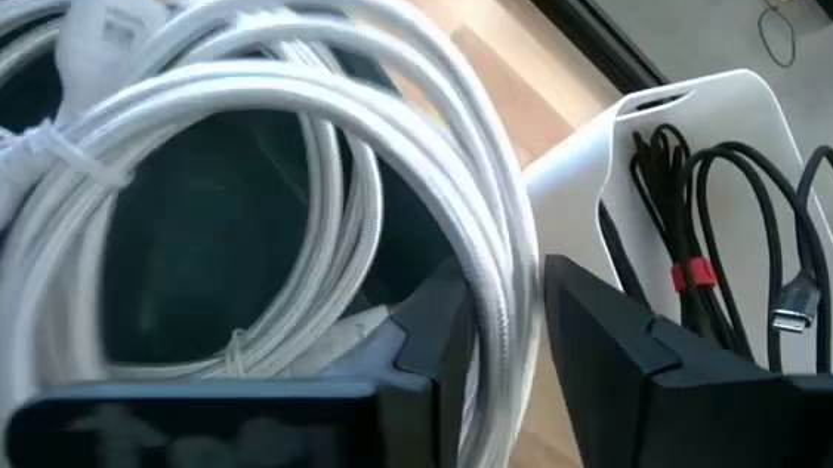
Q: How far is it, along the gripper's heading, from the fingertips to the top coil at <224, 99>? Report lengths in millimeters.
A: 16 mm.
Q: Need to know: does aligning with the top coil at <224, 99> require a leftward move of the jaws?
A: Yep.
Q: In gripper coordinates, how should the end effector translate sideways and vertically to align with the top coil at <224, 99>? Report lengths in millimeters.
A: Left: 67 mm, up: 39 mm.
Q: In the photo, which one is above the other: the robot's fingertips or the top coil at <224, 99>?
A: The top coil at <224, 99>.
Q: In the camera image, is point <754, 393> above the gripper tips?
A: Nope.
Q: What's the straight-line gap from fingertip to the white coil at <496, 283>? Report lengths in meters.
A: 0.009 m.
